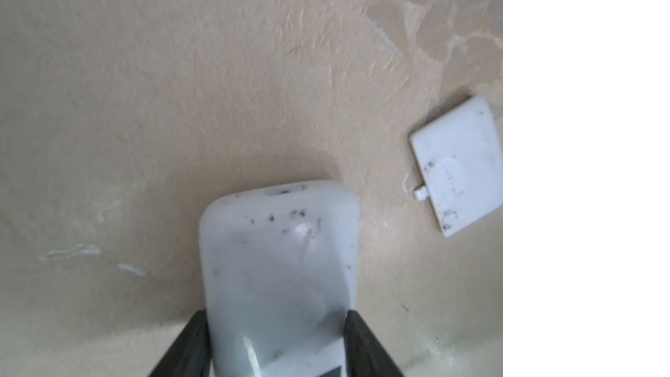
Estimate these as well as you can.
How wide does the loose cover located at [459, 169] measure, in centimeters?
Approx. 3.6 centimetres.
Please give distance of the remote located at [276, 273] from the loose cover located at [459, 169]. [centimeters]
Approx. 8.4 centimetres.
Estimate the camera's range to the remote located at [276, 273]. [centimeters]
Approx. 8.2 centimetres.
